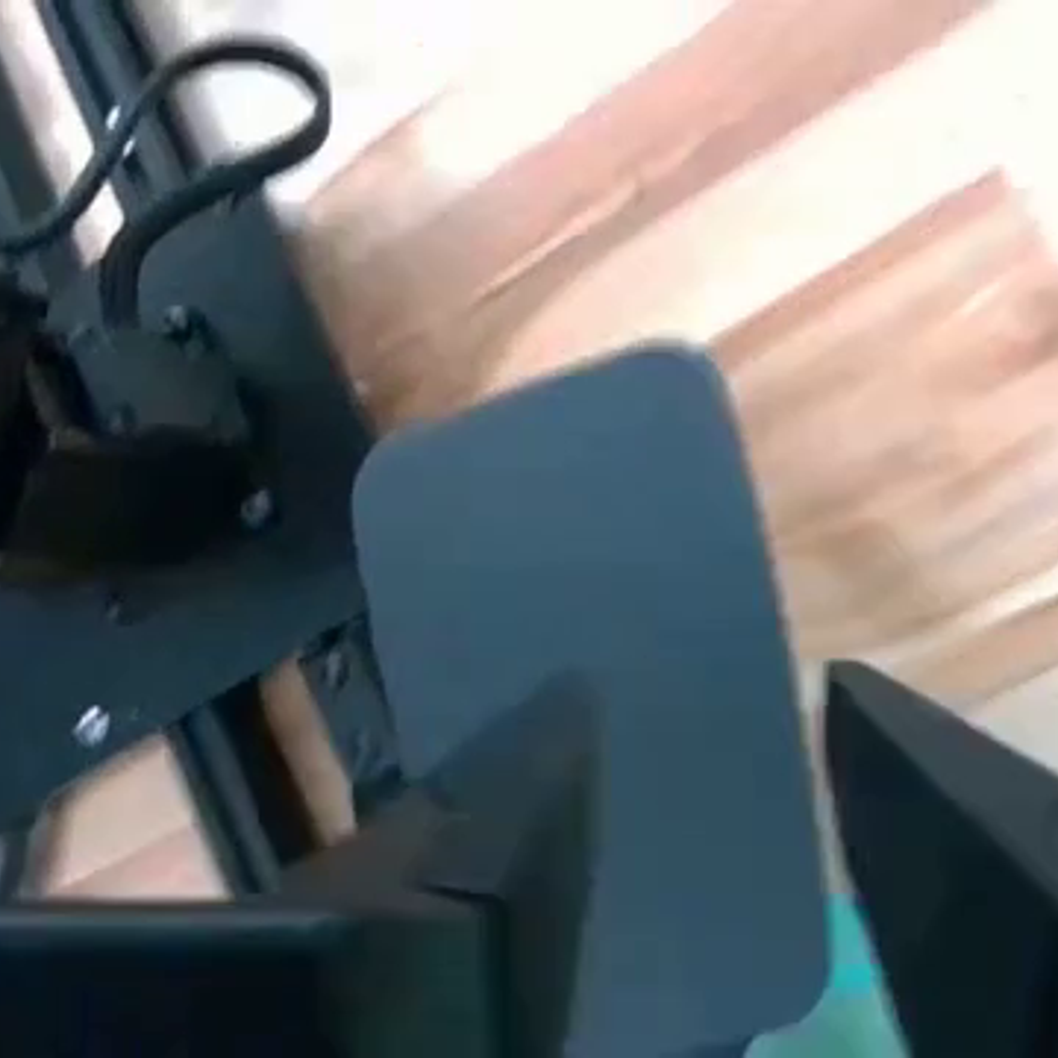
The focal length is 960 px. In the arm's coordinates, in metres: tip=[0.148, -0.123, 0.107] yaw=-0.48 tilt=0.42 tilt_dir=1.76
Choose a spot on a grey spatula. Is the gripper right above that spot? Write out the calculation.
Grey spatula: at (598, 615)
Spot straight below the gripper: (760, 647)
Gap right in the picture ~ -0.029 m
Gap up in the picture ~ 0.004 m
Picture right, in the arm's axes = (cos(yaw), sin(yaw)) = (cos(-0.48), sin(-0.48)) = (0.887, -0.462)
Picture up, in the arm's axes = (-sin(yaw), cos(yaw)) = (0.462, 0.887)
Move = gap right * picture right + gap up * picture up = -0.029 * (0.887, -0.462) + 0.004 * (0.462, 0.887) = (-0.024, 0.017) m
Target = tip + move = (0.148, -0.123) + (-0.024, 0.017) = (0.124, -0.106) m
Distance to move = sqrt((-0.024)**2 + 0.017**2) = 0.029 m
Lined up (within 0.02 m)? 0.029 >= 0.02, so no
